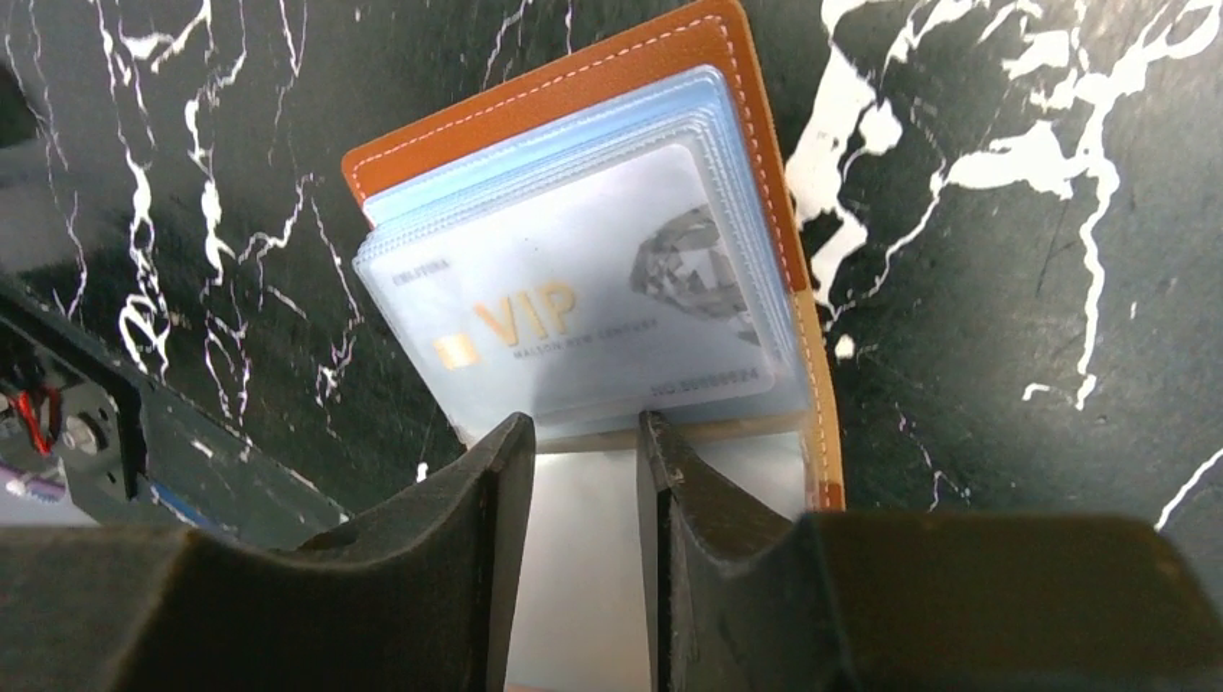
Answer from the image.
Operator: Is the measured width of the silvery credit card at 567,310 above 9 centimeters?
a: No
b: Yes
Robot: a
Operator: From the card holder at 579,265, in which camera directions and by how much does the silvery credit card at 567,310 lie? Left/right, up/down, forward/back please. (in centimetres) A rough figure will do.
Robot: Left by 0 centimeters, down by 1 centimeter, forward by 1 centimeter
